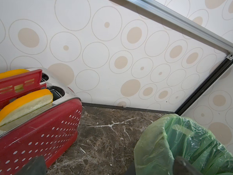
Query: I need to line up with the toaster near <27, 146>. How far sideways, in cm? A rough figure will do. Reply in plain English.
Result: Close to 14 centimeters to the left.
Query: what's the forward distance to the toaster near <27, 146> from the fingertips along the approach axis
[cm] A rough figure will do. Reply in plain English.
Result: Approximately 10 centimeters.
